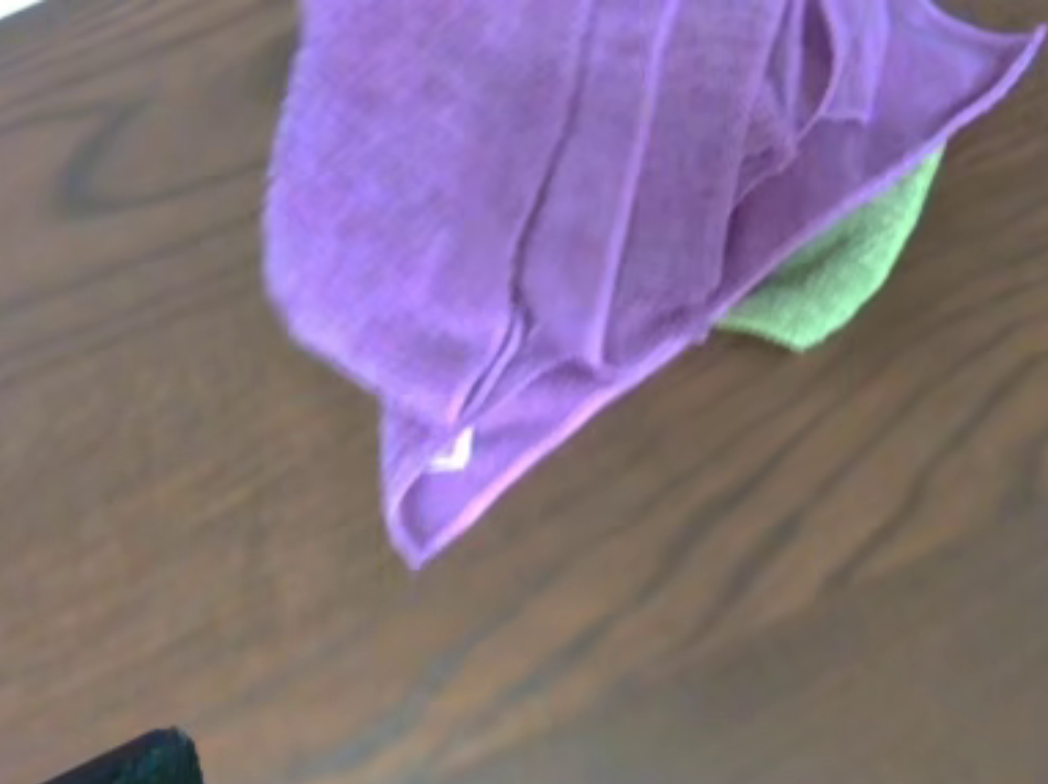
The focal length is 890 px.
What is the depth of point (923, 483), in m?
0.298
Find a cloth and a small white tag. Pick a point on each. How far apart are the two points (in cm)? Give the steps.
Cloth: at (832, 275), depth ≈ 29.9 cm
Small white tag: at (454, 461), depth ≈ 30.2 cm
Offset across the image ≈ 14.2 cm
Depth offset = 30.2 - 29.9 = 0.3 cm
Distance = sqrt(offset across the image^2 + depth offset^2) = sqrt(14.2^2 + 0.3^2) = 14.2 cm
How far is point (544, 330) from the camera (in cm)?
29.8
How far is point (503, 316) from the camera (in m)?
0.295
